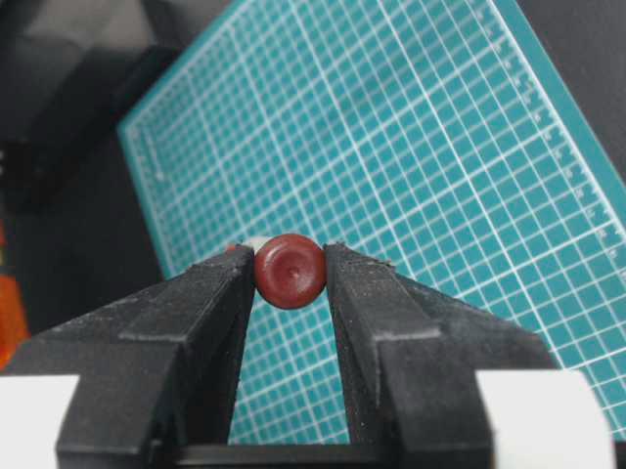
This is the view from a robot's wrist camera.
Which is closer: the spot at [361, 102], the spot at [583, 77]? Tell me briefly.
The spot at [583, 77] is closer.
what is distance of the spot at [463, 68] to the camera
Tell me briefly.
The spot at [463, 68] sits about 308 millimeters away.
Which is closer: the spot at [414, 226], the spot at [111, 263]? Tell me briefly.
It looks like the spot at [414, 226] is nearer.
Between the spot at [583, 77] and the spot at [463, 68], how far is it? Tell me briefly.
I get 58 millimeters.
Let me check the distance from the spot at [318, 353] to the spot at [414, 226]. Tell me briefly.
Best guess: 97 millimeters.
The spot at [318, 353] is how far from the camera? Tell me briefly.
Roughly 365 millimeters.
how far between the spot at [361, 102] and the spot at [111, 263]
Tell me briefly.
Looks like 265 millimeters.
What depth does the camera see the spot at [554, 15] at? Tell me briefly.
Estimated at 281 millimeters.
